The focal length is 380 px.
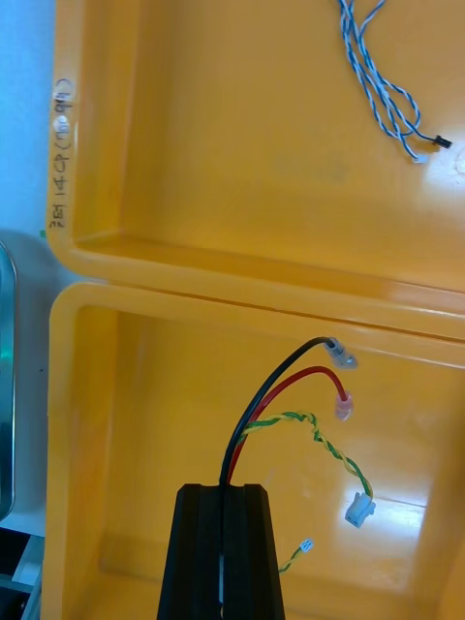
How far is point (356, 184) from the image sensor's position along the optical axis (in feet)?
0.83

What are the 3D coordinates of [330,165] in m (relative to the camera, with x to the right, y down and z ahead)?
(0.071, -0.096, 0.253)

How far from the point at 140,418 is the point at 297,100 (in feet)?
0.87

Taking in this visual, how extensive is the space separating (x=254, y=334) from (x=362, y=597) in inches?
10.37

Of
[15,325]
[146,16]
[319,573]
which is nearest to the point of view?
[146,16]

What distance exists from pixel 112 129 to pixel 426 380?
0.28 m

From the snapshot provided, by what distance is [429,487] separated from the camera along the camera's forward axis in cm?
30.6

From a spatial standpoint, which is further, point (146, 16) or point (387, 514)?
point (387, 514)

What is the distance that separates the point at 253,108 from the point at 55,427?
0.25 m

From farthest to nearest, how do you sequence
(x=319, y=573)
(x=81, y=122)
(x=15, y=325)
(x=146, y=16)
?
(x=319, y=573), (x=15, y=325), (x=146, y=16), (x=81, y=122)

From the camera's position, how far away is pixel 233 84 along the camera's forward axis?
0.811 feet

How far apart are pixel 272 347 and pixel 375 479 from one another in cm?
14.0

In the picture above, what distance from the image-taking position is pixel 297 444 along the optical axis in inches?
12.11

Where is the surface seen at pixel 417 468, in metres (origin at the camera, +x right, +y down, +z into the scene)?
(0.154, 0.127, 0.303)

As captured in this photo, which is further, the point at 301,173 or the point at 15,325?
the point at 15,325

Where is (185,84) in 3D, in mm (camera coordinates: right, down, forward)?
(-26, -149, 250)

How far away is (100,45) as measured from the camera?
0.697ft

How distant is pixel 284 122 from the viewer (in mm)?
249

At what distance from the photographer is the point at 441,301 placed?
23.2 centimetres

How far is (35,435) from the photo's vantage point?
331 millimetres

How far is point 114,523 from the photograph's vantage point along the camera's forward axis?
0.34m

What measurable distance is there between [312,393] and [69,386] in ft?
0.58

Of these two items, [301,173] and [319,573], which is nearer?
[301,173]
